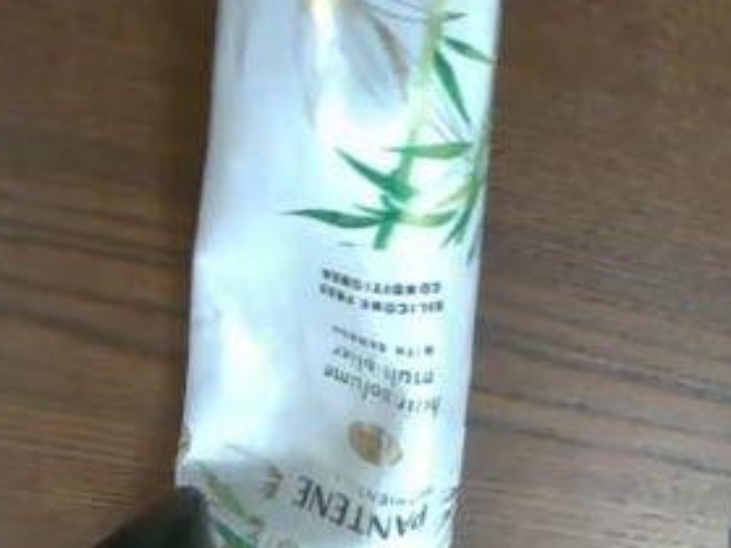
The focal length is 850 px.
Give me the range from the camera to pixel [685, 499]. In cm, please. Around 21.4 centimetres.
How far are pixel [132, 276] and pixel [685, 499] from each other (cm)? Around 14.6 centimetres.
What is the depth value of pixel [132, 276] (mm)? Around 195 millimetres.
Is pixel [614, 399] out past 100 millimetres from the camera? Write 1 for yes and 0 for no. 1
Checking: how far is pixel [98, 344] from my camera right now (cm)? Around 19.9 centimetres.
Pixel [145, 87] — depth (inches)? Around 7.3 inches.
